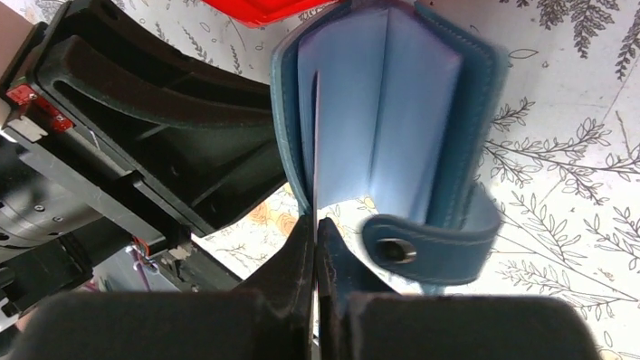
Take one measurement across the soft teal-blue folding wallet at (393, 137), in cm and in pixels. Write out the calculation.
Real span: about 6.6 cm
Edge pixels: (276, 133), (482, 141)
Span in pixels = sqrt((482 - 276)^2 + (141 - 133)^2) = 206 px
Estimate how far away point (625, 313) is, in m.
0.163
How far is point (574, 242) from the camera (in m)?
0.162
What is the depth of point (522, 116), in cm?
15.0
